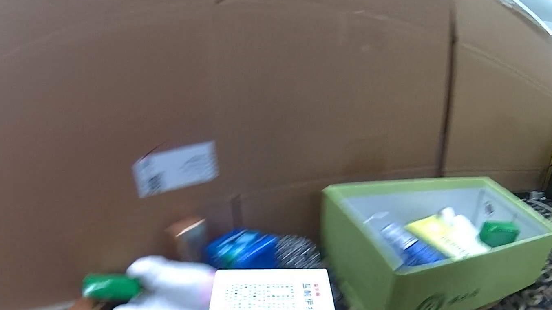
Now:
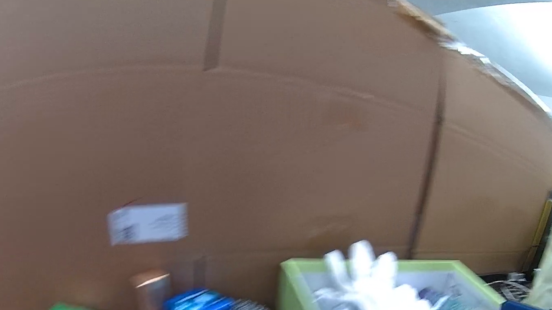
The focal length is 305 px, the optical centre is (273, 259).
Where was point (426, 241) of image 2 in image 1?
[453, 160]
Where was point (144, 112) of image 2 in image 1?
[157, 53]
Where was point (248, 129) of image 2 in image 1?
[270, 57]
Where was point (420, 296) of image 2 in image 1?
[458, 213]
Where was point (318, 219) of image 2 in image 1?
[350, 143]
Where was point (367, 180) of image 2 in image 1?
[393, 100]
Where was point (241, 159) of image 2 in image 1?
[267, 89]
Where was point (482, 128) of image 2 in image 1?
[494, 48]
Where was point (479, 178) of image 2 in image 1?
[496, 96]
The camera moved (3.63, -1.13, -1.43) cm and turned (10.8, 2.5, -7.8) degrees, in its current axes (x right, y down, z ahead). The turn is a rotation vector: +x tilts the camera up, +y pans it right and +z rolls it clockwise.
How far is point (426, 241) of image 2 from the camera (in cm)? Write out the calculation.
Match in image 1: (453, 160)
Lens distortion: too large to triangulate
Depth ~ 46.8 cm
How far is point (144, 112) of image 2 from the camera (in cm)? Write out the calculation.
Match in image 1: (157, 53)
Lens distortion: too large to triangulate
Depth ~ 26.5 cm
